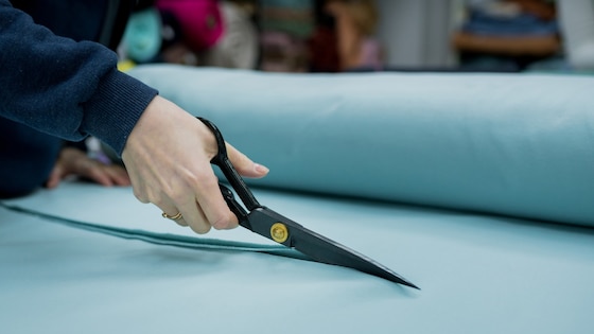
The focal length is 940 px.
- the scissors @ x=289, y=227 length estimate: 230 mm
